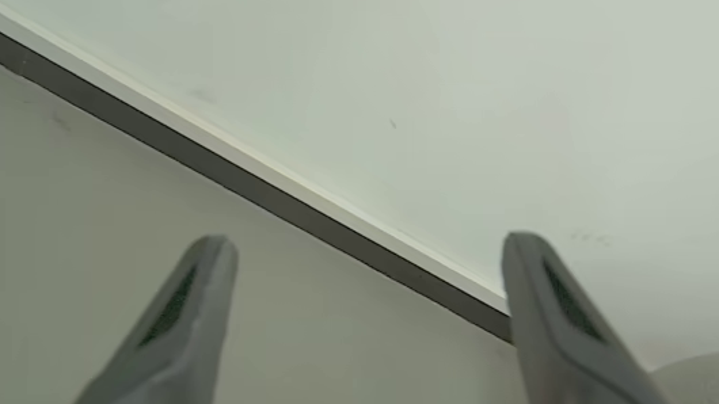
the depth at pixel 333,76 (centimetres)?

71.7

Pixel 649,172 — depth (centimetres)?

75.7

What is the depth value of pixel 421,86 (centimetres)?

71.5

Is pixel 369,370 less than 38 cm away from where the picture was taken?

Nope.

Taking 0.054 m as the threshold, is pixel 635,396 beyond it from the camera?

Yep.

